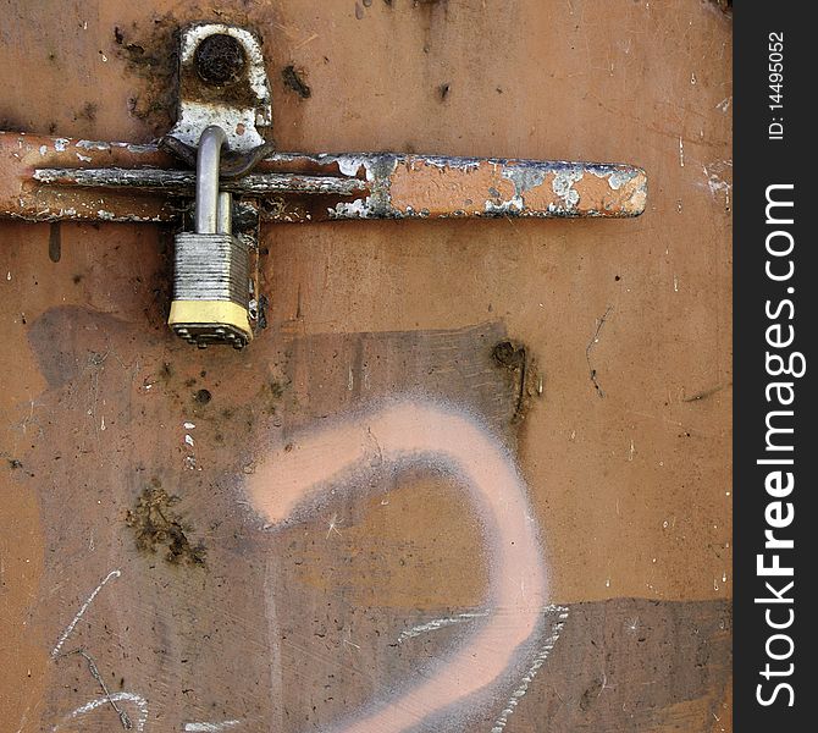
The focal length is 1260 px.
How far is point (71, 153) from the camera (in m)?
0.491
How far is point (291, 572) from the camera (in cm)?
52.7
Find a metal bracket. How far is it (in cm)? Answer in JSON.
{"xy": [222, 86], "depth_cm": 50.1}
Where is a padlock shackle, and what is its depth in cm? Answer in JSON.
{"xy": [208, 178], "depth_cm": 47.1}
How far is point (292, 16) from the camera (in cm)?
51.7
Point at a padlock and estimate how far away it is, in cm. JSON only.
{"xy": [211, 262], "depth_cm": 46.7}
